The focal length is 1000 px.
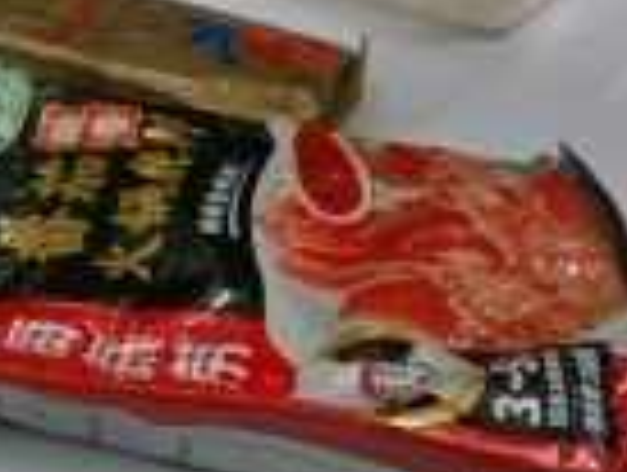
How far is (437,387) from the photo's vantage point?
0.699 feet

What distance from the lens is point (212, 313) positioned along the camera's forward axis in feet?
0.780

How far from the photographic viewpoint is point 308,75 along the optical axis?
0.363 meters

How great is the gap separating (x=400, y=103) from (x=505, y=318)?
0.182 meters

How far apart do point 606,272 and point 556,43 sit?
252 millimetres

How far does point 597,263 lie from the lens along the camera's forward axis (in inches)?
10.28

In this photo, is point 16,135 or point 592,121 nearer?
point 16,135

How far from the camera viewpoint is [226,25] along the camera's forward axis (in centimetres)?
37.7

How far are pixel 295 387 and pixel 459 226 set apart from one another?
0.072 metres

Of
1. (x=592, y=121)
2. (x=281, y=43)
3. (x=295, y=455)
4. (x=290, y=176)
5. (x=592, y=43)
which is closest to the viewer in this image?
(x=295, y=455)

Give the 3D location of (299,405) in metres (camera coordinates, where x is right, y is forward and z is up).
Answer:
(-0.003, 0.203, -0.035)

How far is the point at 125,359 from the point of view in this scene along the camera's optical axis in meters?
0.222

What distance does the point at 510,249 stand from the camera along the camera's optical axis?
260 mm

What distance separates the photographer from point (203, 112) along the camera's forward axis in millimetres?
315

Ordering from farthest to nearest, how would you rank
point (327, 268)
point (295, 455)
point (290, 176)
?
point (290, 176) → point (327, 268) → point (295, 455)

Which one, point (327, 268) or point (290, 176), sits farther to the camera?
point (290, 176)

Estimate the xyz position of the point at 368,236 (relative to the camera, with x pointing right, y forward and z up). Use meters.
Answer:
(0.014, 0.266, 0.000)

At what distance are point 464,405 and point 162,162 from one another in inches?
4.93

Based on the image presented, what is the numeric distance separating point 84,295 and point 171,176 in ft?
0.180

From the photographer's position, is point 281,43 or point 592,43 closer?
point 281,43

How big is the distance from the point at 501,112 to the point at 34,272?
0.226 meters

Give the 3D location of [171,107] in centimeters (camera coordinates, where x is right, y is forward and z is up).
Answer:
(-4.5, 31.2, 4.0)

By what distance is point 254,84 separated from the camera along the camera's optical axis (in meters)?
0.348
